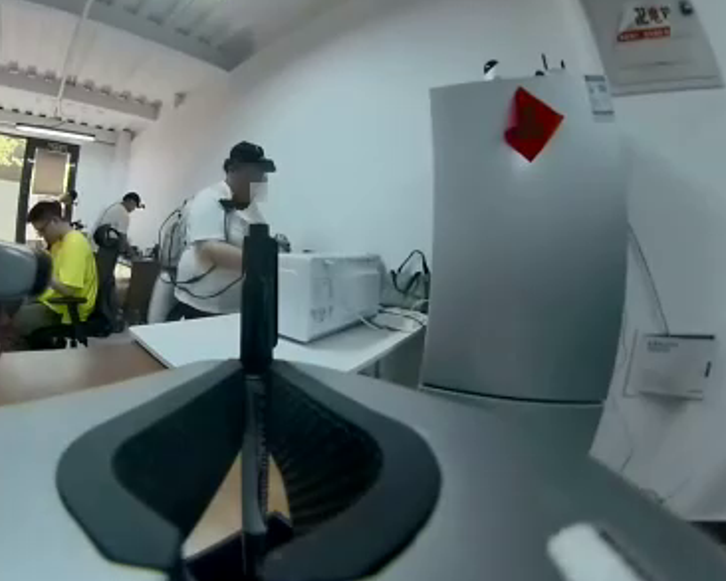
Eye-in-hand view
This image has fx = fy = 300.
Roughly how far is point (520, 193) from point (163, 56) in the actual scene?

Straight-line distance, point (520, 193) to point (163, 56): 3.16 metres.

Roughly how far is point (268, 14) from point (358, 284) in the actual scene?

Straight-line distance, point (268, 14) to point (358, 284): 2.25 metres.

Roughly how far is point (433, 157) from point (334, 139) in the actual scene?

Straight-line distance, point (433, 157) to point (334, 139): 1.12 metres.

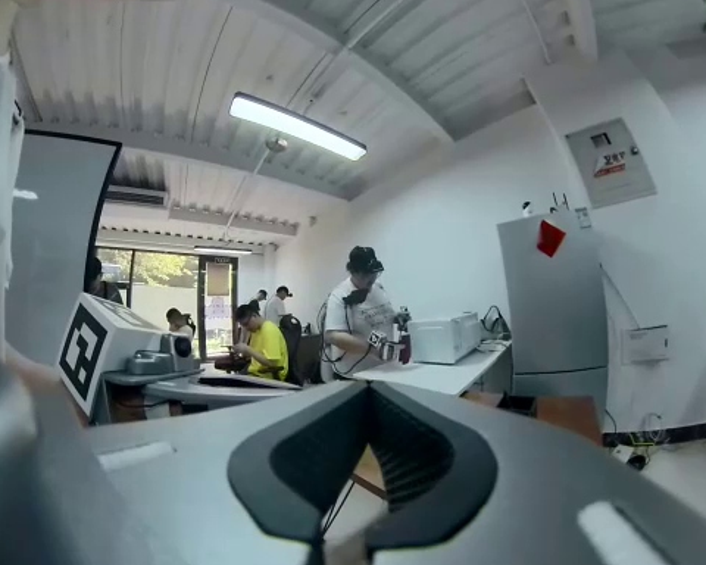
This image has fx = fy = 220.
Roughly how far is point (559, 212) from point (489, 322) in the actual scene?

Straight-line distance, point (559, 212) to point (489, 322): 1.01 metres.

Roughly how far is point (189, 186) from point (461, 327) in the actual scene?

Straight-line distance, point (189, 186) to point (461, 327): 3.64 metres.

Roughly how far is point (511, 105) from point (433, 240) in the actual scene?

Straight-line distance, point (511, 105) to point (433, 240): 1.56 metres.

